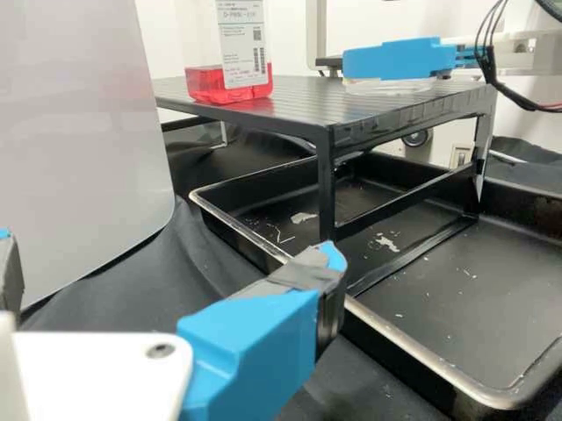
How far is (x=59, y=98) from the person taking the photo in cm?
33.9

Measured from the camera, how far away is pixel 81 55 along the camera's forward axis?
0.35 meters

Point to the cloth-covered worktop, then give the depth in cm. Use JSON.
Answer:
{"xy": [203, 254], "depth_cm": 38.7}

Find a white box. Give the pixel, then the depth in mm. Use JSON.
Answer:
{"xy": [71, 132], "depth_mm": 353}

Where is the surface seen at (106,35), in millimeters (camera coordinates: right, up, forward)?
(-159, 163, 367)

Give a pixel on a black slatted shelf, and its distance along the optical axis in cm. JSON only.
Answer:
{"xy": [351, 100], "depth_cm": 35.5}

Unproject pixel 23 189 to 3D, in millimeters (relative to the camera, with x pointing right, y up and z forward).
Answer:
(-212, 18, 331)

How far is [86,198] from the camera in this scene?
377mm

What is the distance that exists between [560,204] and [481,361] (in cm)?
21.3

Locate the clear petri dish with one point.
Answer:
(386, 86)

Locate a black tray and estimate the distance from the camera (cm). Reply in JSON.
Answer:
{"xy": [439, 307], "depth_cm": 32.1}

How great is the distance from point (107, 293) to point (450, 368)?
0.29 meters

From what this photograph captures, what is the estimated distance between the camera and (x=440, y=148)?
0.59m

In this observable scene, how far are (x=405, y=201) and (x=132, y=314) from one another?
0.26 meters

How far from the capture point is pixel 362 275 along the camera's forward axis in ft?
1.21

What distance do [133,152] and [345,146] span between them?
0.24 metres

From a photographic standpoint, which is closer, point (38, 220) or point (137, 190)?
point (38, 220)

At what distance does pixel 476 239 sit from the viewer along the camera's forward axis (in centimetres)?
41.3

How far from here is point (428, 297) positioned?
1.093 ft

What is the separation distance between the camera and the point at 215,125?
882 mm

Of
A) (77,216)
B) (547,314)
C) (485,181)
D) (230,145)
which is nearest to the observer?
(547,314)
